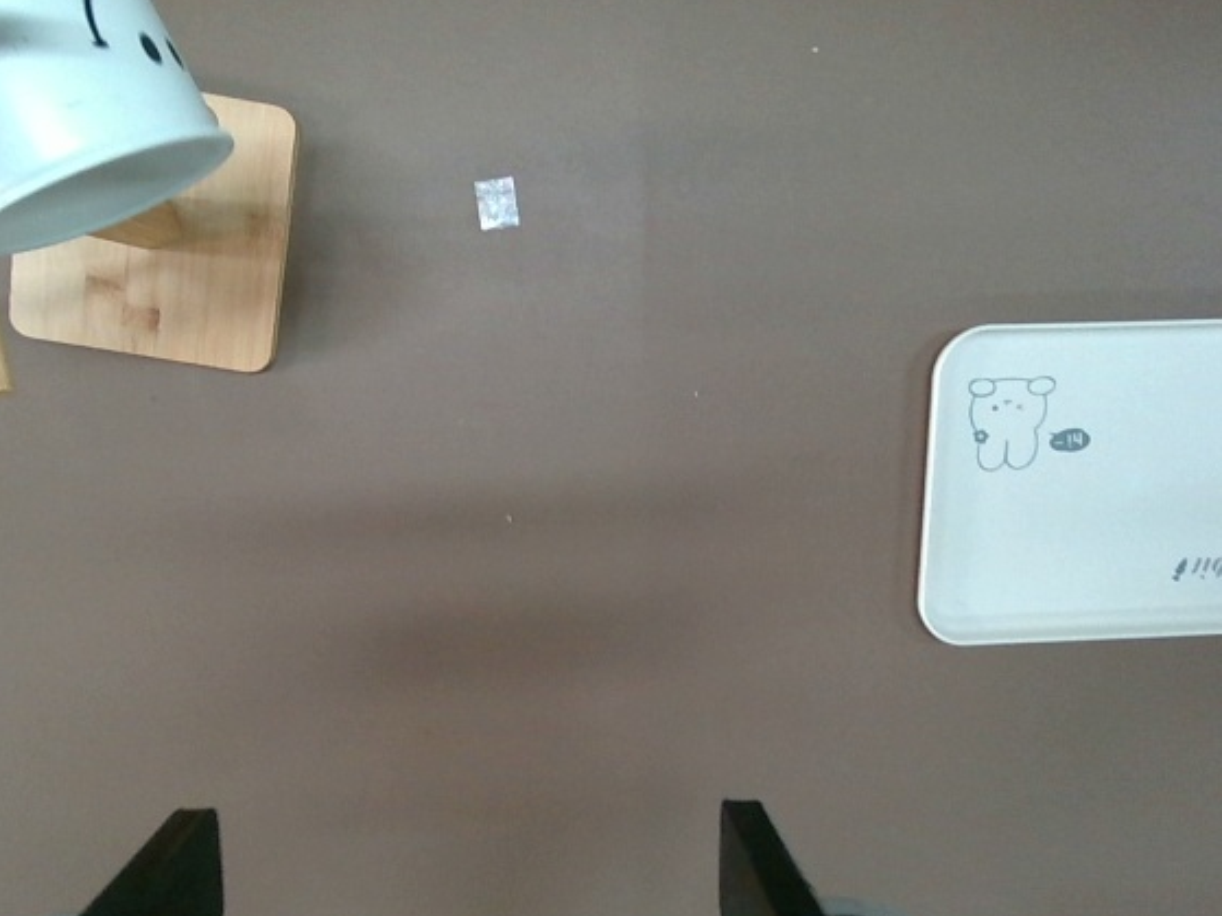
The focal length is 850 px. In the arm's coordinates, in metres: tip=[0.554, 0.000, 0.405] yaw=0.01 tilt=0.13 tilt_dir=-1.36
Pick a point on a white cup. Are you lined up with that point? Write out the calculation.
White cup: at (49, 101)
Where the gripper would land: (497, 465)
Offset right in the picture ≈ -0.123 m
Offset up in the picture ≈ 0.160 m
Picture right, in the arm's axes = (cos(yaw), sin(yaw)) = (cos(0.01), sin(0.01)) = (1.000, 0.010)
Picture up, in the arm's axes = (-sin(yaw), cos(yaw)) = (-0.010, 1.000)
Move = offset right × picture right + offset up × picture up = -0.123 × (1.000, 0.010) + 0.160 × (-0.010, 1.000) = (-0.125, 0.159) m
Target = tip + move = (0.554, 0.000) + (-0.125, 0.159) = (0.429, 0.159) m
Distance to move = √((-0.125)² + 0.159²) = 0.202 m
Lined up (within 0.02 m)? 0.202 ≥ 0.02, so no
